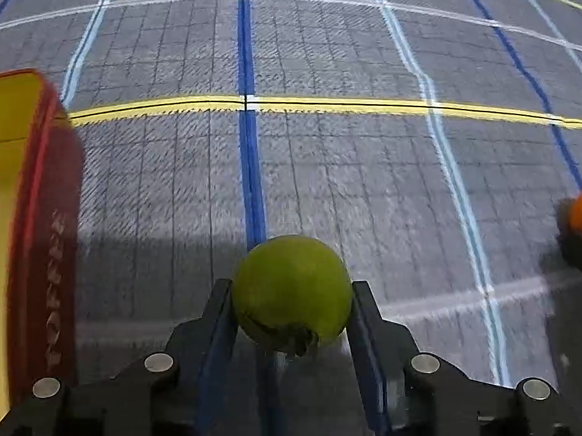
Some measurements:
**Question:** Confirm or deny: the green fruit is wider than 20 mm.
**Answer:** yes

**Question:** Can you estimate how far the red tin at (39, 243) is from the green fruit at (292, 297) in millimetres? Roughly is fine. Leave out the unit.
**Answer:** 89

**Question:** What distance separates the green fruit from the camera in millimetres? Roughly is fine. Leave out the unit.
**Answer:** 95

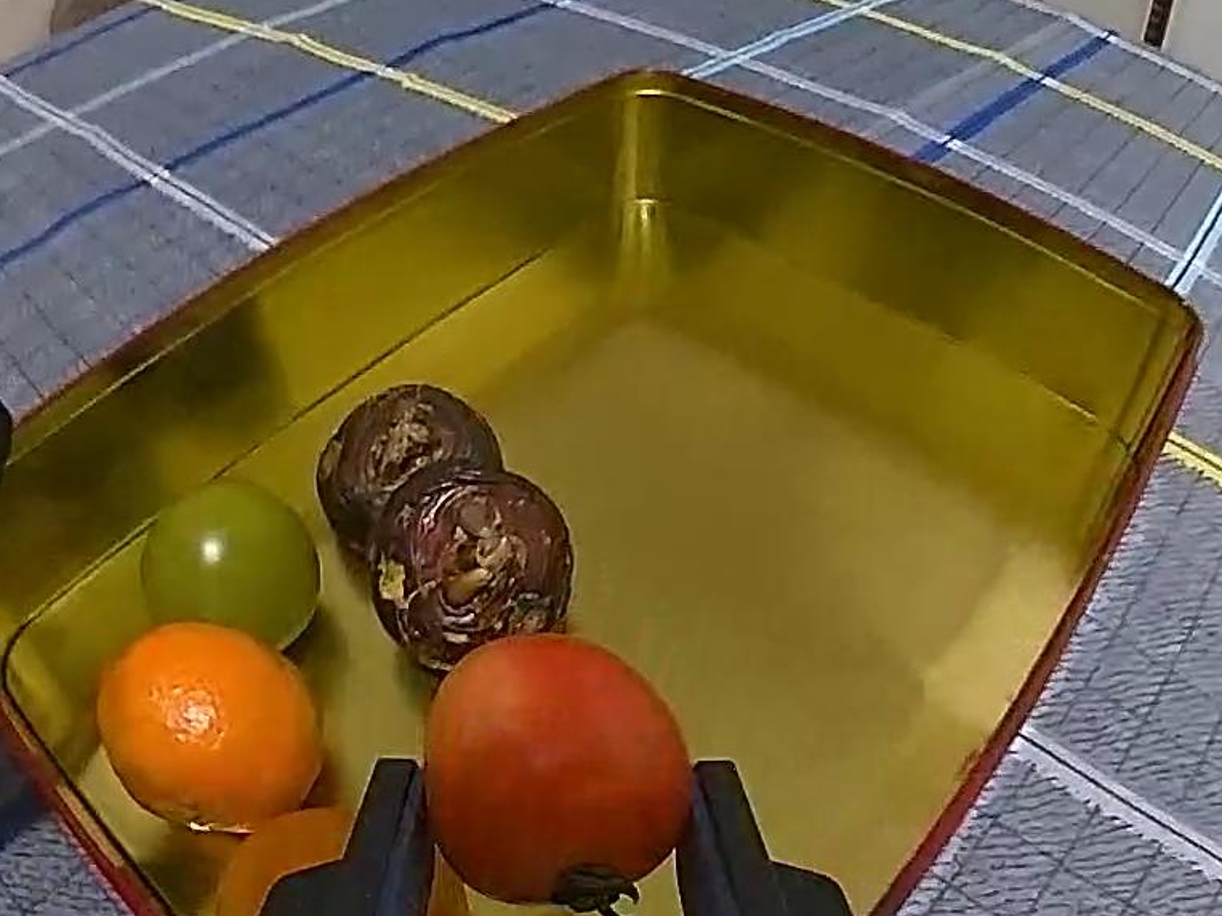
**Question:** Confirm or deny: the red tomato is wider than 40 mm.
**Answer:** no

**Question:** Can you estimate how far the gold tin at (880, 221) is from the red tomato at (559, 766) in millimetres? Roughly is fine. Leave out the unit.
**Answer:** 200

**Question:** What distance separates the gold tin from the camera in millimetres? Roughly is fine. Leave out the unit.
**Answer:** 245

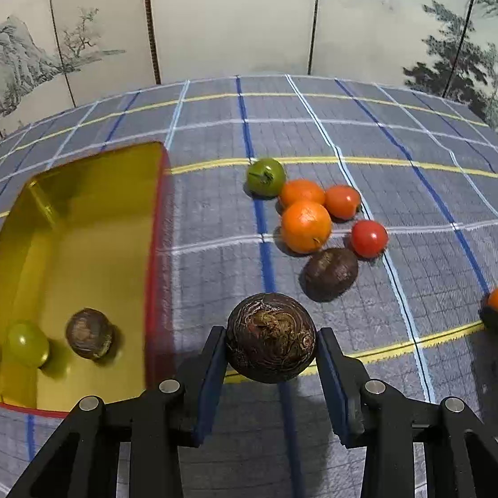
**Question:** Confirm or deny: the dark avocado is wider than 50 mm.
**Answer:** no

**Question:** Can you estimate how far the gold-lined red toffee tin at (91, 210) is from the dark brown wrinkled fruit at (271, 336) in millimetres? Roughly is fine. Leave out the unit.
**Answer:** 248

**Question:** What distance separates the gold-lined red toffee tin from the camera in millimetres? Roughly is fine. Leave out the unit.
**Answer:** 242

